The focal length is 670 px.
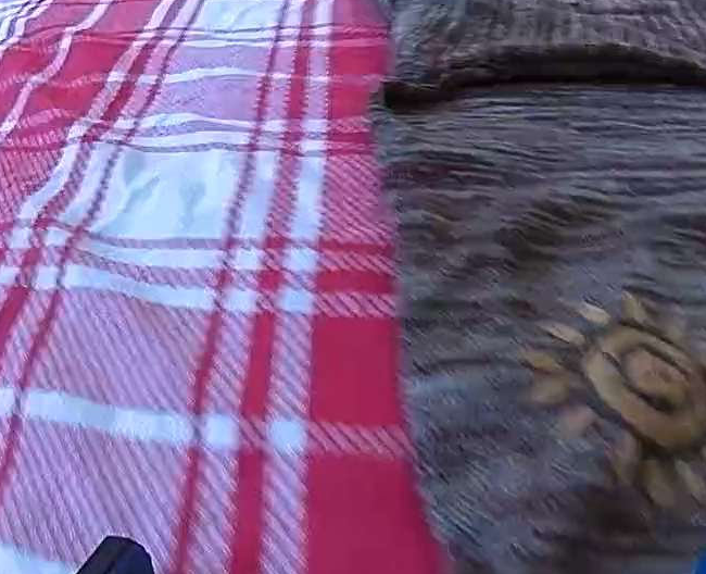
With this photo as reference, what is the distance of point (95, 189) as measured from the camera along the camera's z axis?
0.649 feet

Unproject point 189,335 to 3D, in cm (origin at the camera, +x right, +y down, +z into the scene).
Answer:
(-3.8, 1.1, 15.3)

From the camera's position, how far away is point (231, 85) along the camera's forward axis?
0.809ft

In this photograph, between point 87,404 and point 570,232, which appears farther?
point 570,232

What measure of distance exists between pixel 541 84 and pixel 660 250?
9.9 centimetres

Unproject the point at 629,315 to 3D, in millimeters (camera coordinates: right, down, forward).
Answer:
(62, 6, 142)

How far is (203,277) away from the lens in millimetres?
167

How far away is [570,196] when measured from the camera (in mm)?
178

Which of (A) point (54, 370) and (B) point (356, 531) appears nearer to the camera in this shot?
(B) point (356, 531)

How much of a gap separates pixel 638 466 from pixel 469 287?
5.8 centimetres

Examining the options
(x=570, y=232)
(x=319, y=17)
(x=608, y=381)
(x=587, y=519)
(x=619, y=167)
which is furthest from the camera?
(x=319, y=17)

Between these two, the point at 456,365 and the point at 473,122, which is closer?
the point at 456,365

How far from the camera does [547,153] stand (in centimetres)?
19.6

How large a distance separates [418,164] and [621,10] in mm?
174

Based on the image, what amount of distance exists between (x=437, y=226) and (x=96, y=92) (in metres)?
0.16

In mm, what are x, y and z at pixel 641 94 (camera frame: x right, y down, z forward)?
(106, -74, 228)

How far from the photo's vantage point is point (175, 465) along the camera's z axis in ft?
0.42

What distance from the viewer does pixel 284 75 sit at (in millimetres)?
252

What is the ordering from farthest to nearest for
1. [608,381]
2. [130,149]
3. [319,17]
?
[319,17] > [130,149] > [608,381]

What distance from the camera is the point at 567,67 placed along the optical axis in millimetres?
231

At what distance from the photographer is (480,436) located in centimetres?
12.2

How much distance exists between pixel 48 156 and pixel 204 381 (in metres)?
0.12

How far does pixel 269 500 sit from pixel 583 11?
26.0 centimetres
